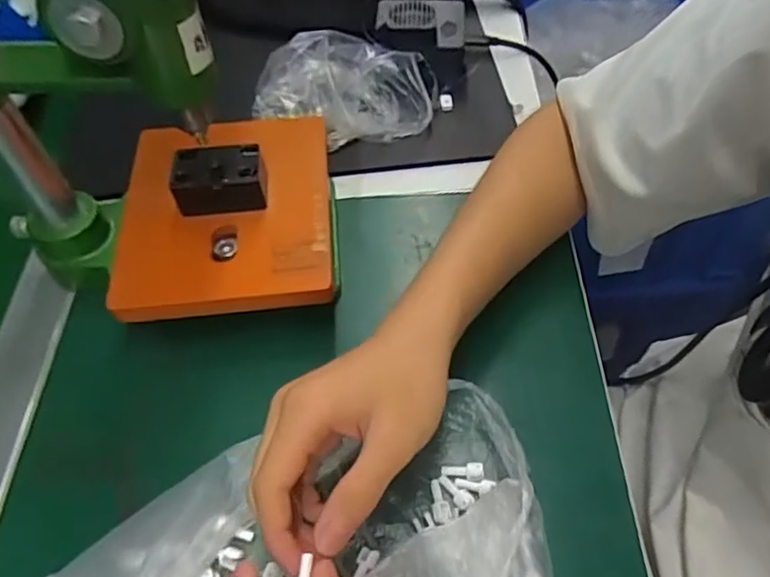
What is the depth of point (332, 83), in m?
0.45
